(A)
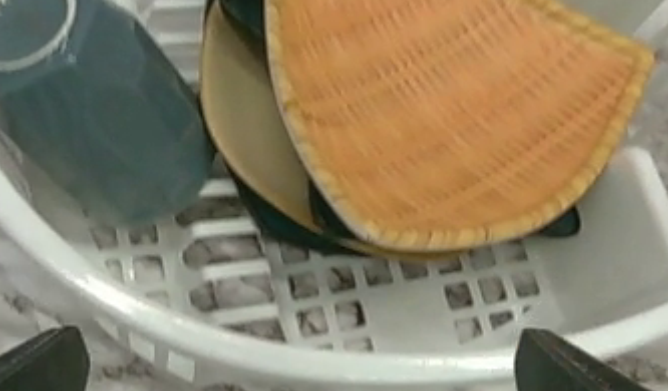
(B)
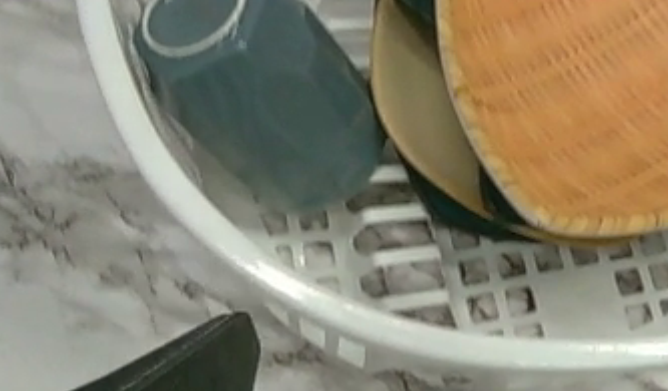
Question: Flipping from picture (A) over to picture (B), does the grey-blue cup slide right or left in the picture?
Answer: right

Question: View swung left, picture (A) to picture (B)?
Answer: yes

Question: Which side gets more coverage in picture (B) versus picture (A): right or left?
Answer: left

